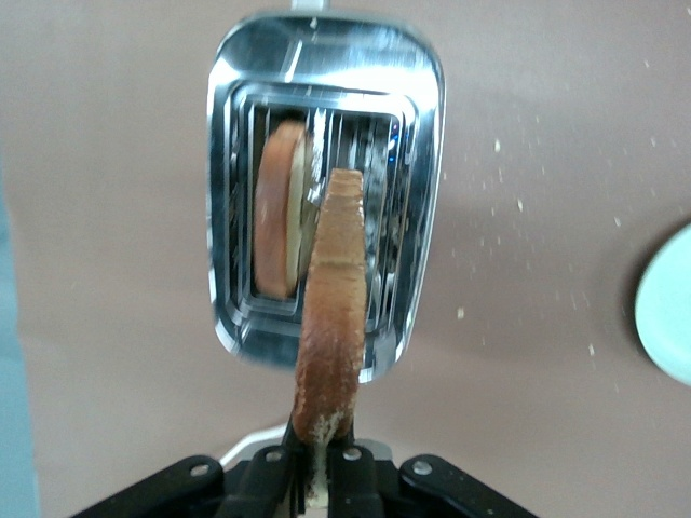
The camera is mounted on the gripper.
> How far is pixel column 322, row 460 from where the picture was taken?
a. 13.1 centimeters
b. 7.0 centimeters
a. 13.1 centimeters
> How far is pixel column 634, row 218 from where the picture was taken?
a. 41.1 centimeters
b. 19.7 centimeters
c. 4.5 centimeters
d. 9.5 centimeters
a. 41.1 centimeters
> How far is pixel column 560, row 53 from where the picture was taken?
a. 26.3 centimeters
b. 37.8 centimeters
b. 37.8 centimeters
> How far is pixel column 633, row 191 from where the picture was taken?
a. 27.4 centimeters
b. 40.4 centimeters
b. 40.4 centimeters
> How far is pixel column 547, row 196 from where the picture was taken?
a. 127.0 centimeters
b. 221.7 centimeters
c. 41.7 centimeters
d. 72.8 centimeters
c. 41.7 centimeters
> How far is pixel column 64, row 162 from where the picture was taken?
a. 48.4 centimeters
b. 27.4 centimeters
a. 48.4 centimeters
